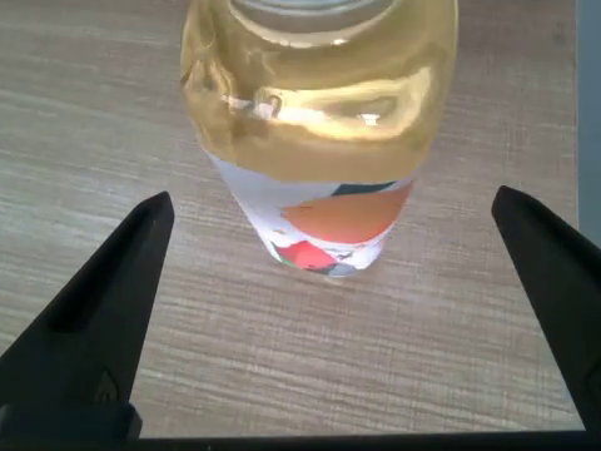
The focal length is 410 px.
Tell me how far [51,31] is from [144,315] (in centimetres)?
25.7

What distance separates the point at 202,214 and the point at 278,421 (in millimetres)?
106

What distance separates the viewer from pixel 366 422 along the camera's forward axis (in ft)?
0.57

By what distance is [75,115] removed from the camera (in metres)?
0.24

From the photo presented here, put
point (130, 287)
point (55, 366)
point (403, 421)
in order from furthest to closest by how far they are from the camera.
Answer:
point (403, 421) > point (130, 287) > point (55, 366)

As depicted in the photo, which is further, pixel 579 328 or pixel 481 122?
pixel 481 122

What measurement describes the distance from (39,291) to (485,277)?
220 millimetres

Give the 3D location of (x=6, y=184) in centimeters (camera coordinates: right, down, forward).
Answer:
(-16.6, -2.3, 22.9)

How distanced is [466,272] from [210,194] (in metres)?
0.13

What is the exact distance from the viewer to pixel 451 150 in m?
0.21

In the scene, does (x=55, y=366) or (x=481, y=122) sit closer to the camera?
(x=55, y=366)

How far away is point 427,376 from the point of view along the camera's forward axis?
179 mm

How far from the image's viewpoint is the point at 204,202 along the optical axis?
0.22 metres

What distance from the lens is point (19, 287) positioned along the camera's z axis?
20.8cm

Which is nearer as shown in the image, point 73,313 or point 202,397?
point 73,313

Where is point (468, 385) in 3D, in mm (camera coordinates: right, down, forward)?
(73, 69, 176)

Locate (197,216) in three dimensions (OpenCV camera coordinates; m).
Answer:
(-0.054, -0.005, 0.214)

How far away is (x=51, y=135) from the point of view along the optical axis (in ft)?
0.78

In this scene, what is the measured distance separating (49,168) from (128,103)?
0.191 ft

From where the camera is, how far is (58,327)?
77 mm

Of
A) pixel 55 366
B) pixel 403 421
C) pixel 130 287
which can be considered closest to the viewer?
pixel 55 366

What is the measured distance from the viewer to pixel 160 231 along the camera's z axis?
0.364 feet

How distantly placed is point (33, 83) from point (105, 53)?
0.158 feet
